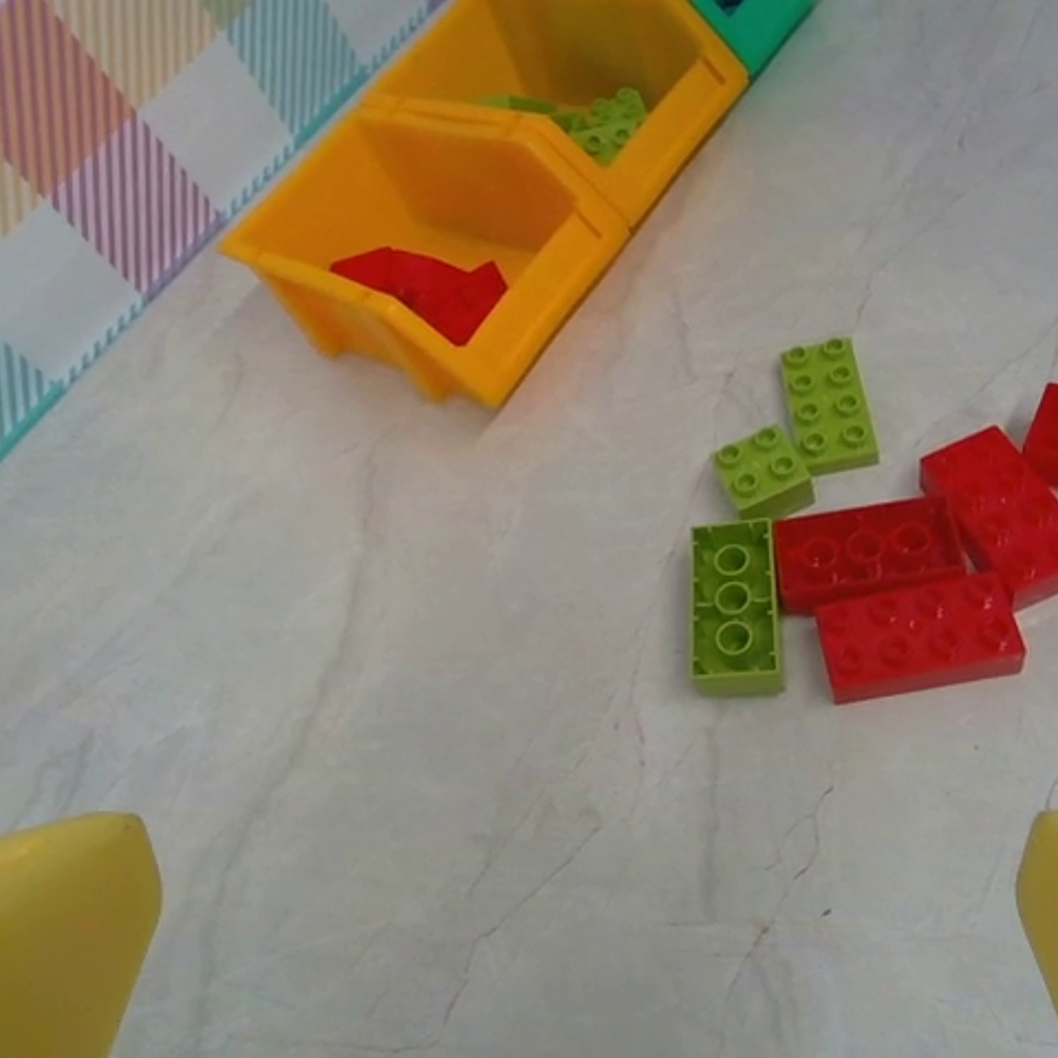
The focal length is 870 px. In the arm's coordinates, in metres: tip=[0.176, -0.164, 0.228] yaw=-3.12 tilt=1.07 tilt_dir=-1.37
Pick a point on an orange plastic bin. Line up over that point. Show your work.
Orange plastic bin: at (660, 122)
Where the gripper would land: (807, 1015)
Offset right in the image ≈ -0.008 m
Offset up in the image ≈ 0.403 m
Image right, in the arm's axes = (cos(yaw), sin(yaw)) = (cos(-3.12), sin(-3.12)) = (-1.000, -0.022)
Image up, in the arm's axes = (-sin(yaw), cos(yaw)) = (0.022, -1.000)
Move = offset right * image right + offset up * image up = -0.008 * (-1.000, -0.022) + 0.403 * (0.022, -1.000) = (0.017, -0.403) m
New position = tip + move = (0.176, -0.164) + (0.017, -0.403) = (0.193, -0.567) m
Length of the move = sqrt(0.017^2 + (-0.403)^2) = 0.403 m
Lined up before moving (within 0.02 m)? 0.403 >= 0.02, so no
